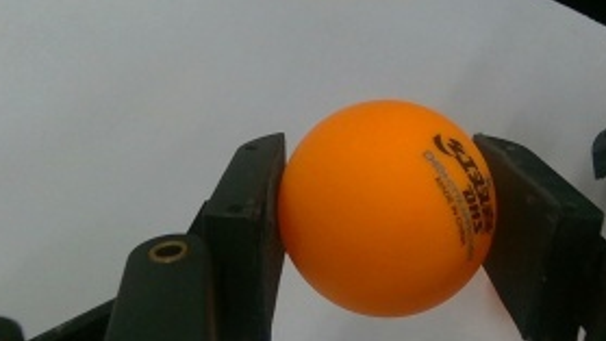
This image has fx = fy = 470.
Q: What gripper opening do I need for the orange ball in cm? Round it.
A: Around 4 centimetres
